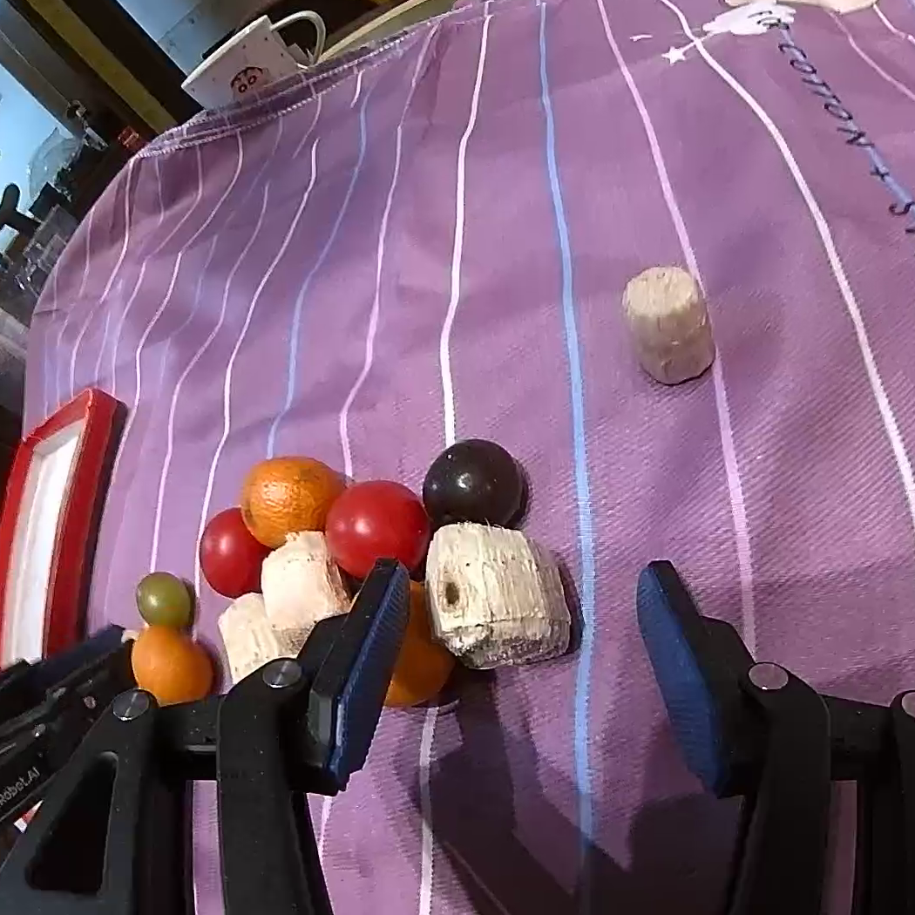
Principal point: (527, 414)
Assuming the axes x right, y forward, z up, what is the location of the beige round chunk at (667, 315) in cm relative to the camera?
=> 3.7, 13.0, 2.9
